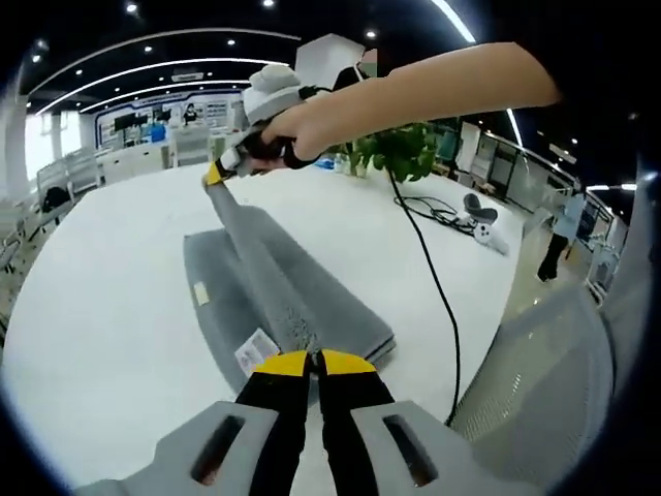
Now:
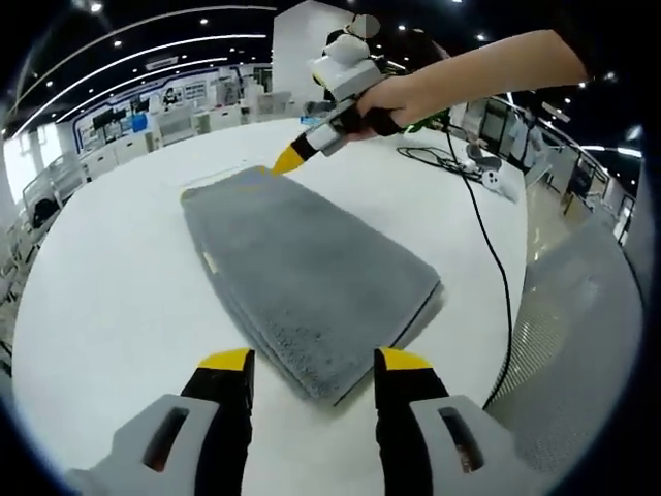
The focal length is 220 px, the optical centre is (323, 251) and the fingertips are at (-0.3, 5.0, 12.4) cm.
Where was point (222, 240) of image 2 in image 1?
[213, 281]
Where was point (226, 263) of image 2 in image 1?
[214, 301]
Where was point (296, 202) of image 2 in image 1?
[279, 250]
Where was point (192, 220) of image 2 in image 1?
[190, 257]
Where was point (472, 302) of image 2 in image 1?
[422, 358]
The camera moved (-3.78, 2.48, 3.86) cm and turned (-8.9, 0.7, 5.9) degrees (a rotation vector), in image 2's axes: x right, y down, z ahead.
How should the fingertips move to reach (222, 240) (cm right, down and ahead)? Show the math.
Match in image 1: (213, 281)
Lens distortion: too large to triangulate
Estimated depth ≈ 24.4 cm
Right of the camera ≈ -12.2 cm
Down from the camera ≈ -1.4 cm
From the fingertips = (right, down, depth) - fingertips = (-12.2, -1.4, 24.4) - (-0.3, 5.0, 12.4) = (-11.9, -6.4, 12.0) cm
Would the fingertips close on that exact spot? no
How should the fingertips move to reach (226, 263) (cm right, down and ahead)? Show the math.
Match in image 1: (214, 301)
Lens distortion: too large to triangulate
Estimated depth ≈ 21.6 cm
Right of the camera ≈ -10.2 cm
Down from the camera ≈ 1.2 cm
From the fingertips = (right, down, depth) - fingertips = (-10.2, 1.2, 21.6) - (-0.3, 5.0, 12.4) = (-9.9, -3.8, 9.2) cm
Would the fingertips close on that exact spot? no
